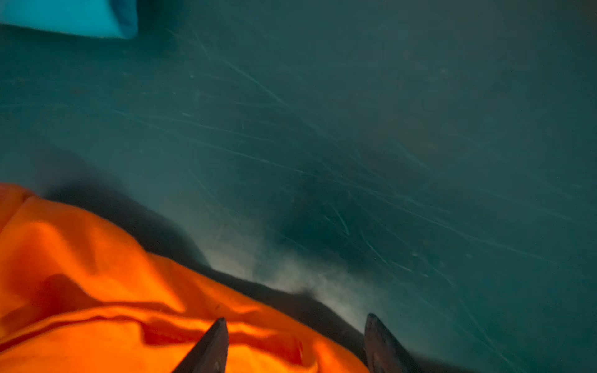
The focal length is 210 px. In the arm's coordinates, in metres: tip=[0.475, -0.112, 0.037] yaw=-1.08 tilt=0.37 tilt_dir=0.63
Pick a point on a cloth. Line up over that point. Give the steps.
Cloth: at (102, 307)
Going straight down, the gripper lands at: (297, 283)
Gap right in the picture ≈ -0.101 m
Gap up in the picture ≈ -0.006 m
Picture right, in the arm's axes = (cos(yaw), sin(yaw)) = (cos(-1.08), sin(-1.08)) = (0.471, -0.882)
Picture up, in the arm's axes = (-sin(yaw), cos(yaw)) = (0.882, 0.471)
Move = gap right · picture right + gap up · picture up = -0.101 · (0.471, -0.882) + (-0.006) · (0.882, 0.471) = (-0.053, 0.086) m
Goal = tip + move = (0.475, -0.112) + (-0.053, 0.086) = (0.422, -0.026) m
Length of the move = √((-0.053)² + 0.086²) = 0.101 m
Lined up before moving (within 0.02 m)? 0.101 ≥ 0.02, so no
